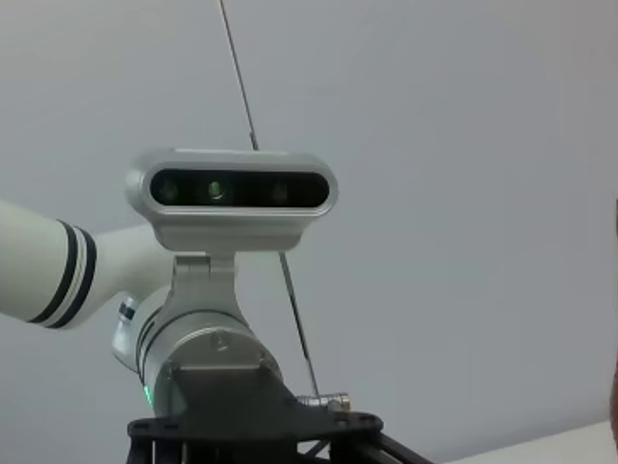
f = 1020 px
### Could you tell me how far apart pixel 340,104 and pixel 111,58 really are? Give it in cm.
approximately 18.9 cm

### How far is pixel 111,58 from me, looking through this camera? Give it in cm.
approximately 81.8 cm

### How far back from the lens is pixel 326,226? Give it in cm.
approximately 85.5 cm

